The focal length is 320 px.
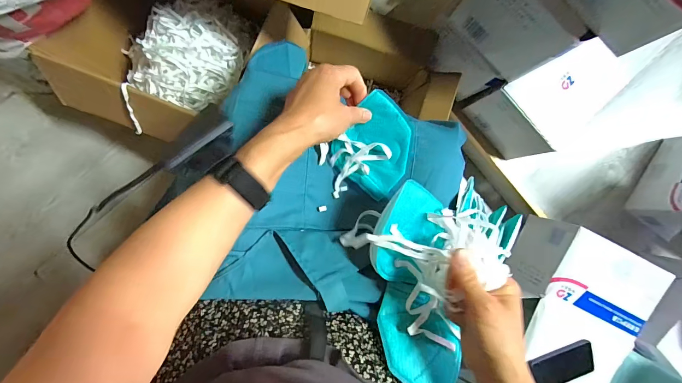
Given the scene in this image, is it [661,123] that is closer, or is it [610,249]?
[610,249]

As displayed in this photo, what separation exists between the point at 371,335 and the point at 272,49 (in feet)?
1.470

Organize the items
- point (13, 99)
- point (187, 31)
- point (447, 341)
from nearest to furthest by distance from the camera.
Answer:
1. point (447, 341)
2. point (187, 31)
3. point (13, 99)

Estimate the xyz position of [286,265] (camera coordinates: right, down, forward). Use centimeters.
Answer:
(-6.9, 9.3, 40.6)

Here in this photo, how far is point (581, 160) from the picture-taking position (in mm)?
871

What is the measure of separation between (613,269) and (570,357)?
0.210 m

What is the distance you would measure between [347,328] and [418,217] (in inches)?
6.14

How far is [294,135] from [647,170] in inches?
40.64

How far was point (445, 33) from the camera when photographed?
0.709 m

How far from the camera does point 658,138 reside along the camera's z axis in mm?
874

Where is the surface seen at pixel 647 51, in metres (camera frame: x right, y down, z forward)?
(0.830, -0.380, 0.873)

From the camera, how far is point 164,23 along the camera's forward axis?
0.604 metres

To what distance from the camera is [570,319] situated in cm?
69.4

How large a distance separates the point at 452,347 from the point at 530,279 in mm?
510

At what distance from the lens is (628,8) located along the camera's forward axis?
0.451 meters

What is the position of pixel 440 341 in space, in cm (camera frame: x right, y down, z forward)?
(11.6, 17.4, 37.4)

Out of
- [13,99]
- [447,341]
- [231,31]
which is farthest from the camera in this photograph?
[13,99]

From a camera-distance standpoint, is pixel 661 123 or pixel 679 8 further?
pixel 661 123

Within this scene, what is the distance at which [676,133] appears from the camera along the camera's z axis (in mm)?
862

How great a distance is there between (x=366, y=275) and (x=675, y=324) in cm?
77.3

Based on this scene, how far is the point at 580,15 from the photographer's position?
19.76 inches

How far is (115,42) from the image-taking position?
77.7 cm

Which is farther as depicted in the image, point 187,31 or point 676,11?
point 187,31
